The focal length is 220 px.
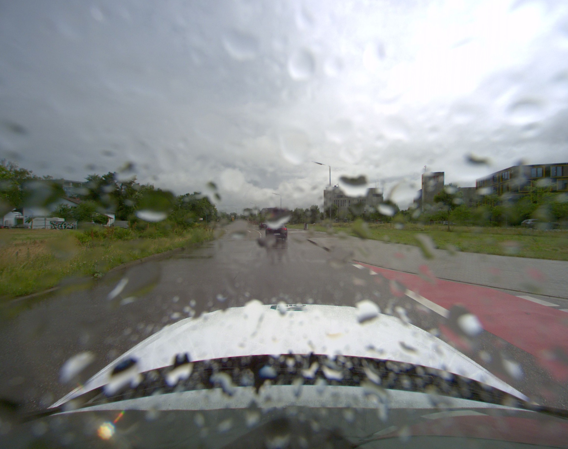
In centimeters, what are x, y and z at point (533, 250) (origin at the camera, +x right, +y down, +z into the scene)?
(1115, 116, 964)

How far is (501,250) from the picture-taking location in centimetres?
960

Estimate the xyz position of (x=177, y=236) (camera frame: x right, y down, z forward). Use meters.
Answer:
(-8.21, 0.90, 16.83)

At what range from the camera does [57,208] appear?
4808 cm

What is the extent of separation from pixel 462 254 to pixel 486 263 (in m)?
1.63

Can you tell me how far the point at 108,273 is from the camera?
7.07 m

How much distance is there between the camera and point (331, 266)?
739 cm

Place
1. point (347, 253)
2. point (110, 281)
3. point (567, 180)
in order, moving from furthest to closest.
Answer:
point (567, 180) → point (347, 253) → point (110, 281)

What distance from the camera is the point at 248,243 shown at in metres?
15.8

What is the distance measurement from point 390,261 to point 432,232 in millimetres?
20998

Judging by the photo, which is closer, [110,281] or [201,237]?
[110,281]

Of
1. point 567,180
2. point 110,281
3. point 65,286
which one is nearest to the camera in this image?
point 65,286

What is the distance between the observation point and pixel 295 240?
1660cm

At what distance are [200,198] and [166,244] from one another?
174 feet

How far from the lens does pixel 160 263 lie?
1081 cm

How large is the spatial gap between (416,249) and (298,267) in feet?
21.8

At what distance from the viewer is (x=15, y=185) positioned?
16.0 metres

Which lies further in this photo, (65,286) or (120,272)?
(120,272)

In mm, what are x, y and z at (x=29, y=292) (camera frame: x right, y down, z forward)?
(-5649, 1480, 4901)

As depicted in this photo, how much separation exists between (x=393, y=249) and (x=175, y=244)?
11.8m

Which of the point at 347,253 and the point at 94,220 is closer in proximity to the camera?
the point at 347,253

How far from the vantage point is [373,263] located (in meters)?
7.73

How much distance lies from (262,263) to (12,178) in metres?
21.4
